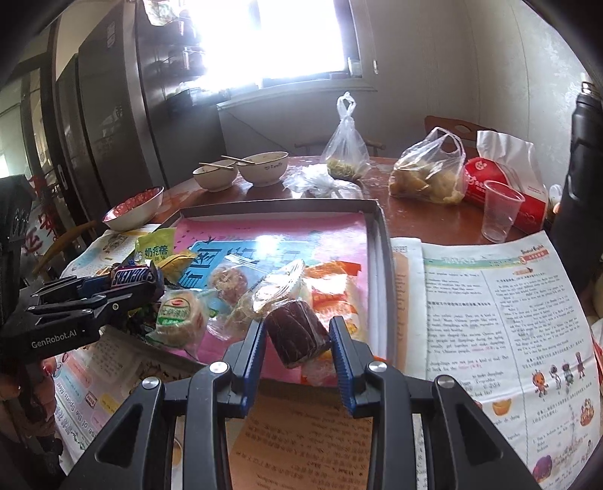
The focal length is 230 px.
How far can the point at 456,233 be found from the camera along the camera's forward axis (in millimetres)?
265

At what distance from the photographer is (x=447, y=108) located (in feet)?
2.791

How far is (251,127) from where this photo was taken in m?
1.182

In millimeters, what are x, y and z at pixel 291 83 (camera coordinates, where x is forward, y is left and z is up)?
(986, 40, 985)

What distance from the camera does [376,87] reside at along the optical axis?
903 mm

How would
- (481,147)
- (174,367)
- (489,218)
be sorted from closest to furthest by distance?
(174,367), (489,218), (481,147)

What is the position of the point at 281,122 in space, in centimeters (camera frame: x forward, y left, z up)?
(114.4, 10.0, 80.5)

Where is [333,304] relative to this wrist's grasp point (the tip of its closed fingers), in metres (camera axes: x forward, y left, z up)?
(0.026, -0.022, 0.009)

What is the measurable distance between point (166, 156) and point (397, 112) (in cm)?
117.0

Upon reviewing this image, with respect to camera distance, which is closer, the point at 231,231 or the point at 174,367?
the point at 174,367

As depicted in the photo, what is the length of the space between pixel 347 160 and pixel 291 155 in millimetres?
936

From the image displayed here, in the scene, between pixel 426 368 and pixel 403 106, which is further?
pixel 403 106

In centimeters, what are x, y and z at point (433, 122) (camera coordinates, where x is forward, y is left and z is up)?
(78.9, -62.5, 65.6)

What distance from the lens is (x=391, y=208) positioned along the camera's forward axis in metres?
0.337

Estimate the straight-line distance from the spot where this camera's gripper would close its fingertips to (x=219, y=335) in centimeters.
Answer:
5.3

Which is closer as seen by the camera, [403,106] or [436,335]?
[436,335]

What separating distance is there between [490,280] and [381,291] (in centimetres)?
14.2

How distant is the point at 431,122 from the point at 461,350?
1084 millimetres

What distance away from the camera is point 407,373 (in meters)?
0.138

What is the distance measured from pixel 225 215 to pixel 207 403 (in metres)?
0.303

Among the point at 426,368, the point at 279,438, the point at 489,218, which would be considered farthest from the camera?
the point at 489,218

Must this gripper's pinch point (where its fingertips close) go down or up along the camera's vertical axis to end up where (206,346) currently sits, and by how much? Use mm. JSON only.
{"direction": "down", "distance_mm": 19}

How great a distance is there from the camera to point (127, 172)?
2.550ft

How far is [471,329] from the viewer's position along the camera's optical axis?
15.5 centimetres

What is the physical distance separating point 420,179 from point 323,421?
36.2cm

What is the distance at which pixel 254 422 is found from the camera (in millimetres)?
127

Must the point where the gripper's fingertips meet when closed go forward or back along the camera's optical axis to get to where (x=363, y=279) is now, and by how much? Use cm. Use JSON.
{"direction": "forward", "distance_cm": 7.0}
